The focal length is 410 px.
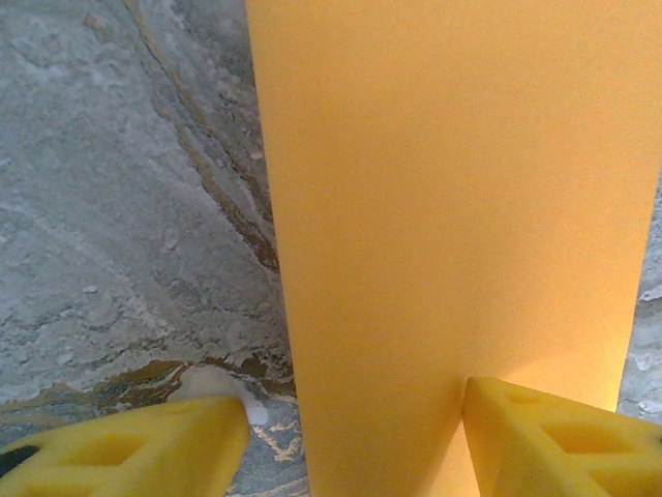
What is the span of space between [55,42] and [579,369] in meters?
0.13

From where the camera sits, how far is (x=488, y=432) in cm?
7.9

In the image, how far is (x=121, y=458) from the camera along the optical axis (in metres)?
0.07

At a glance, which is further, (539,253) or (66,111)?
(539,253)

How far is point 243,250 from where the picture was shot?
3.09 inches

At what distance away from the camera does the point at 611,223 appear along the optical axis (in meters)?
0.09

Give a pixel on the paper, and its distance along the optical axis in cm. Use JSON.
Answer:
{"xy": [444, 207], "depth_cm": 8.3}

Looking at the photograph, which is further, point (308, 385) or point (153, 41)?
point (308, 385)

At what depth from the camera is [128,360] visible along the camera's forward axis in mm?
80

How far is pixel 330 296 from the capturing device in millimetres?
83

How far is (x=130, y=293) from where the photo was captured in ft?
0.25

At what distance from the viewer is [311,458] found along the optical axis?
0.314 ft

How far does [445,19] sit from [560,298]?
0.07 metres

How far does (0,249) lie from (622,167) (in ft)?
0.41

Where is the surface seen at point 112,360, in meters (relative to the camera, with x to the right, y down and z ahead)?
(-0.044, 0.022, 0.080)

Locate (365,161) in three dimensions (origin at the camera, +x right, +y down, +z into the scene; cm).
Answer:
(0.6, -1.7, 7.6)
